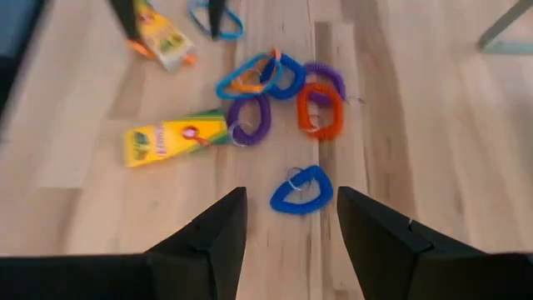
> Ignoring left-right and up-down, how far ahead of the fingers along the gripper's pointing direction is the lone blue coil near column 301, row 191?
A. 6 centimeters B. 12 centimeters
B
> Is the lone blue coil near column 301, row 191 located on the left relative to the gripper in this image?
A. Yes B. No
B
